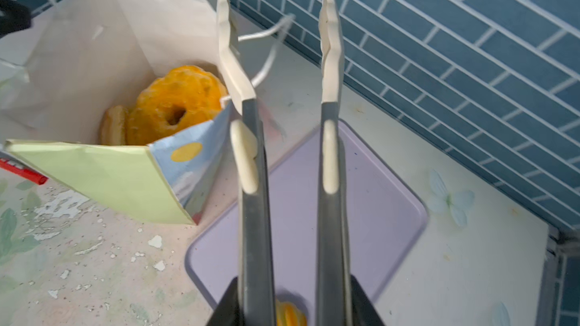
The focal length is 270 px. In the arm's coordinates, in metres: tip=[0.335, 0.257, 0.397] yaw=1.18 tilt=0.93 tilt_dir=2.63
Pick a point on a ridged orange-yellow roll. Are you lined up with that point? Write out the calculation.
Ridged orange-yellow roll: pixel (289, 318)
Spot straight below the gripper: (286, 290)
Gap right in the image ≈ 0.060 m
Gap up in the image ≈ -0.045 m
Image right, in the arm's axes = (cos(yaw), sin(yaw)) = (cos(1.18), sin(1.18)) = (0.381, 0.925)
Image up, in the arm's axes = (-sin(yaw), cos(yaw)) = (-0.925, 0.381)
Move = gap right * image right + gap up * image up = 0.060 * (0.381, 0.925) + (-0.045) * (-0.925, 0.381) = (0.064, 0.038) m
Goal = tip + move = (0.335, 0.257) + (0.064, 0.038) = (0.399, 0.295) m
Distance to move = sqrt(0.064^2 + 0.038^2) = 0.074 m
Lined up (within 0.02 m)? 0.074 >= 0.02, so no
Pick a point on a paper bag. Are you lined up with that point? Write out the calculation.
Paper bag: pixel (124, 31)
Spot straight below the gripper: (286, 290)
Gap right in the image ≈ -0.175 m
Gap up in the image ≈ 0.260 m
Image right, in the arm's axes = (cos(yaw), sin(yaw)) = (cos(1.18), sin(1.18)) = (0.381, 0.925)
Image up, in the arm's axes = (-sin(yaw), cos(yaw)) = (-0.925, 0.381)
Move = gap right * image right + gap up * image up = -0.175 * (0.381, 0.925) + 0.260 * (-0.925, 0.381) = (-0.307, -0.063) m
Goal = tip + move = (0.335, 0.257) + (-0.307, -0.063) = (0.028, 0.194) m
Distance to move = sqrt((-0.307)^2 + (-0.063)^2) = 0.313 m
Lined up (within 0.02 m)? 0.313 >= 0.02, so no
